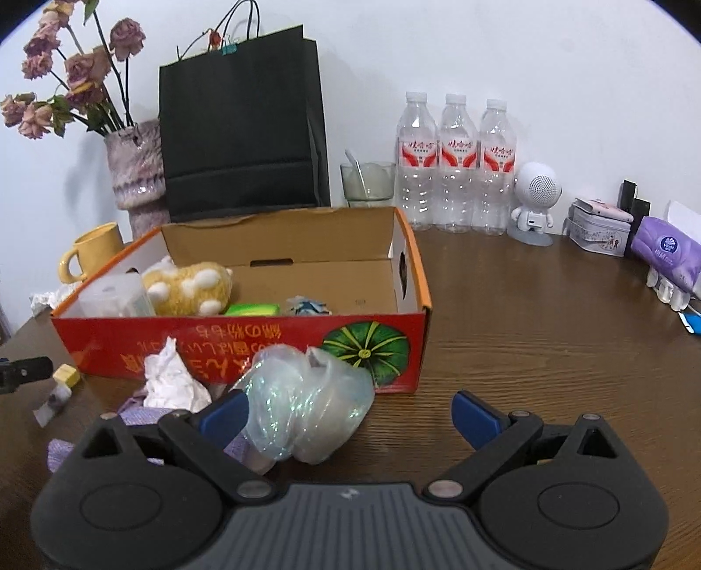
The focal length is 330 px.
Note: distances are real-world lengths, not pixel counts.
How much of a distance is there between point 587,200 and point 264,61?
0.582m

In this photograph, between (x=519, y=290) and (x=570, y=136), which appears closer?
(x=519, y=290)

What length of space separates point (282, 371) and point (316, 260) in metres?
0.289

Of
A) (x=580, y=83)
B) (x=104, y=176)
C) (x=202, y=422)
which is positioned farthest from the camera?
(x=104, y=176)

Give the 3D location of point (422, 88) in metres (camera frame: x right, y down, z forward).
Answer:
(0.113, -0.367, 0.425)

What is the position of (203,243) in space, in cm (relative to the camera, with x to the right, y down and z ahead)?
(-20.5, -10.0, 40.8)

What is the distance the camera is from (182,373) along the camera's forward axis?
0.649 ft

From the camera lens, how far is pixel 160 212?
499 mm

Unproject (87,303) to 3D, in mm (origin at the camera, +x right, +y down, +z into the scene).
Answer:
(-224, -11, 209)

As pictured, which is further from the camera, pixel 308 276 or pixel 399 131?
pixel 399 131

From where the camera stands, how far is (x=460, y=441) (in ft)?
0.631

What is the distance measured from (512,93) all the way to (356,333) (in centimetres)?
50.8

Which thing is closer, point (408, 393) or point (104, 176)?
point (408, 393)

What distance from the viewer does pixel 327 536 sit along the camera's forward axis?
0.144 ft

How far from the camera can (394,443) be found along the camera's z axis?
0.644 ft

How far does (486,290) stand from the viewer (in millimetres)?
350

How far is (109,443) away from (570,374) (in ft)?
0.992

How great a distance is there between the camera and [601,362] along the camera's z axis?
0.237 metres

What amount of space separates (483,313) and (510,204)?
11.11 inches

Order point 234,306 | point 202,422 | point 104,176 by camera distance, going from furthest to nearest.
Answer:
point 104,176, point 234,306, point 202,422

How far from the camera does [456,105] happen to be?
407 millimetres

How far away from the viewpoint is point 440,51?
1.250ft

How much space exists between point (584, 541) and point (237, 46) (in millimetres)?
553
